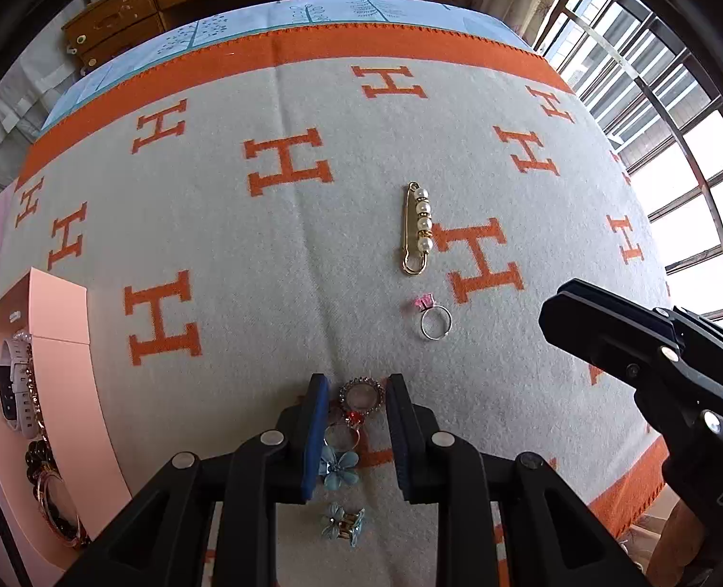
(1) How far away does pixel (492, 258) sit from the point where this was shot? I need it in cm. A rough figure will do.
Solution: 15
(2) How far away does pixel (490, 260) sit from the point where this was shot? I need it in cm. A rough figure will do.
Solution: 15
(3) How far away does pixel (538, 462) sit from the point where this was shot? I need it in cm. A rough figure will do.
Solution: 6
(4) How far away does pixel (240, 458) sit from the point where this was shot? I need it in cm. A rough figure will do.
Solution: 6
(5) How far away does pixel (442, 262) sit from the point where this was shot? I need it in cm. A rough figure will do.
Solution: 15
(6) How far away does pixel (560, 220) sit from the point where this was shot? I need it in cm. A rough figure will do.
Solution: 16
